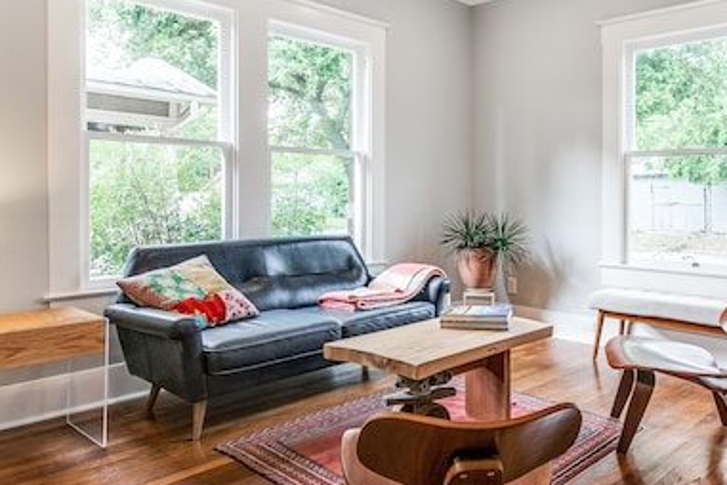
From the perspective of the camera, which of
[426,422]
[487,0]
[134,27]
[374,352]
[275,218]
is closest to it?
[426,422]

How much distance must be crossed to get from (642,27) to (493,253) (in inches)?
79.8

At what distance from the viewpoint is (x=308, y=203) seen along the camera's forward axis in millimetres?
4471

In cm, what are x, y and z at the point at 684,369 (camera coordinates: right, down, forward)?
(138, 55, 250)

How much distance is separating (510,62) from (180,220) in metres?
2.96

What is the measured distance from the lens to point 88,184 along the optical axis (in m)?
3.54

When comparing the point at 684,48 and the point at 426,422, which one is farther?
the point at 684,48

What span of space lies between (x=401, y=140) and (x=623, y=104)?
1757 mm

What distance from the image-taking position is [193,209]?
3.96m

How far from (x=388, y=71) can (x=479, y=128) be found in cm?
107

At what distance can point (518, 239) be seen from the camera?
506 cm

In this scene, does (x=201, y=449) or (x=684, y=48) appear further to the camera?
(x=684, y=48)

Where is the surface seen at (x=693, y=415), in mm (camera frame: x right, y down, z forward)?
(1720, 901, 3029)

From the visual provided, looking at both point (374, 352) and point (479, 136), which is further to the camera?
point (479, 136)

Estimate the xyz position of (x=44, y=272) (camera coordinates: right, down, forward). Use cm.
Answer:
(-159, 13, 340)

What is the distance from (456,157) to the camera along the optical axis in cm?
530

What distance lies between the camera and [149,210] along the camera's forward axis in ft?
12.5

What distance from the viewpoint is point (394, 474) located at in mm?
1379

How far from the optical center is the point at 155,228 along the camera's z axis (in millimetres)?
3826

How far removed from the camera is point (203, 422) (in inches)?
125

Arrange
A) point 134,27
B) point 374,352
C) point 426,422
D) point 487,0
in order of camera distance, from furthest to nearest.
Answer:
1. point 487,0
2. point 134,27
3. point 374,352
4. point 426,422

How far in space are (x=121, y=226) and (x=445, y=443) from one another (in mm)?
2890

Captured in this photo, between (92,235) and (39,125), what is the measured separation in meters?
0.64
